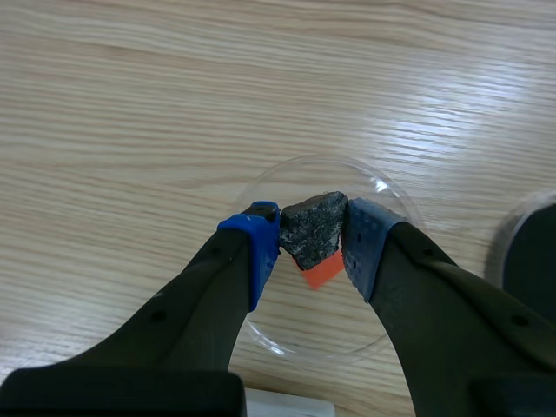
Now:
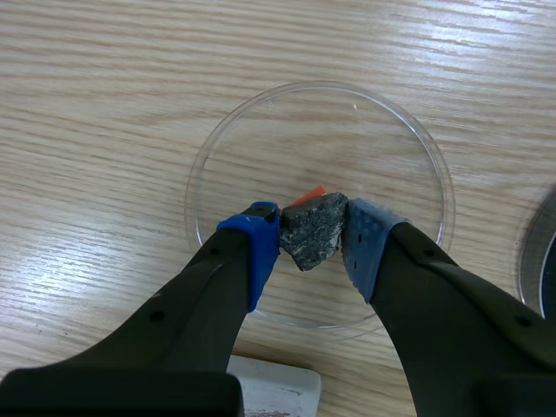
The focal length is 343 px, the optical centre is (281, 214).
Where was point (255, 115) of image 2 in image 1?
[275, 180]
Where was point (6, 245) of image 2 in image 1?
[53, 290]
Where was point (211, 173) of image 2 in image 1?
hidden
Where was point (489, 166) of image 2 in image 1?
[450, 214]
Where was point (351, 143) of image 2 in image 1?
hidden
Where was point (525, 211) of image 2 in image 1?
[481, 248]
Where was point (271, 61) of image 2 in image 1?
[287, 143]
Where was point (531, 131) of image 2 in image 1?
[474, 189]
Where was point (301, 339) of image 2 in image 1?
[313, 369]
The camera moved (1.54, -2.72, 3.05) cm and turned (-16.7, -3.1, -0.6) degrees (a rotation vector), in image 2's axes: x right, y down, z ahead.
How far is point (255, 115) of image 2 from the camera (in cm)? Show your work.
In image 1: (275, 180)
Lens distortion: small
With the camera's turn undone = (275, 180) rotated by (16.7, 3.1, 0.6) degrees = (295, 73)
Shift in y = 73 - 115 = -42 px
Pixels from centre = 73 - 214 = -141 px
Depth = (focal length · move down - pixels from centre · move ahead) / shift = (343 · (-2.72) - (-141) · 3.05) / (-42) = (-932.96 - (-430.05)) / (-42) = -502.91 / (-42) = 12.0 cm
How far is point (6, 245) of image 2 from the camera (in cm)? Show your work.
In image 1: (53, 290)
Lens distortion: small
With the camera's turn undone = (53, 290) rotated by (16.7, 3.1, 0.6) degrees = (83, 186)
Shift in x = 83 - 6 = 77 px
Pixels from centre = 83 - 281 = -198 px
Depth = (focal length · move right - pixels from centre · move ahead) / shift = (343 · 1.54 - (-198) · 3.05) / 77 = (528.22 - (-603.9)) / 77 = 1132.12 / 77 = 14.7 cm
